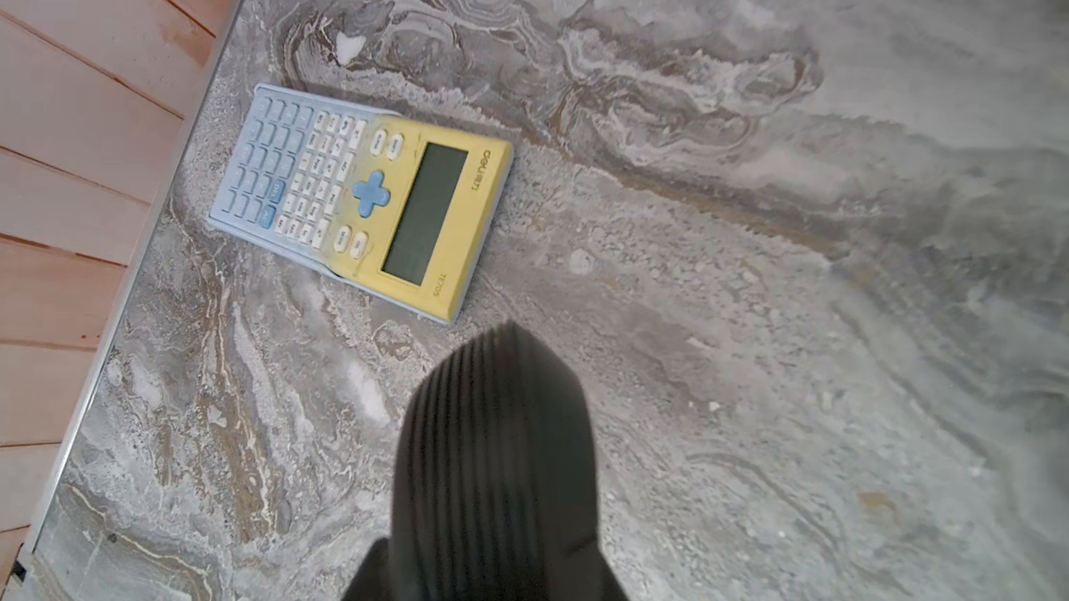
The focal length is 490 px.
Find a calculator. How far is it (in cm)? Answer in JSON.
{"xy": [365, 192], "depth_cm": 22.5}
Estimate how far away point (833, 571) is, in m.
0.151
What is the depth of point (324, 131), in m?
0.243
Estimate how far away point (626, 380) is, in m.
0.184
